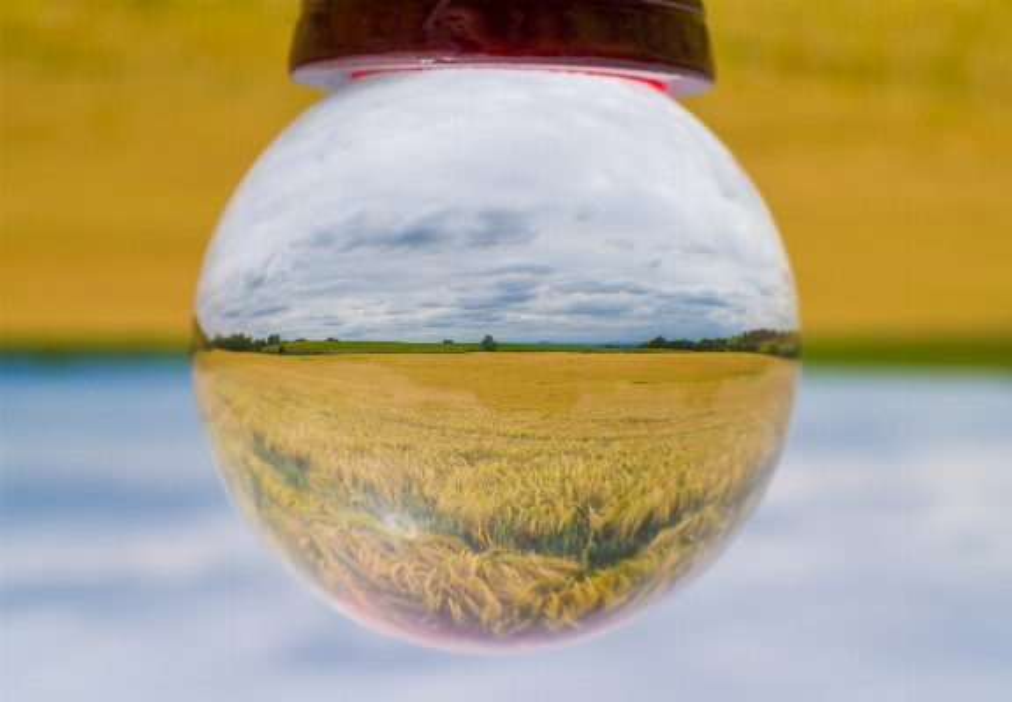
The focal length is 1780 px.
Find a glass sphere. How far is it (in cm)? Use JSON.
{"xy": [495, 351], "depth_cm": 22.7}
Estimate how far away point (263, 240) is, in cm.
24.3
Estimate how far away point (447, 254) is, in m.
0.23
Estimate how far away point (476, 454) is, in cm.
23.1
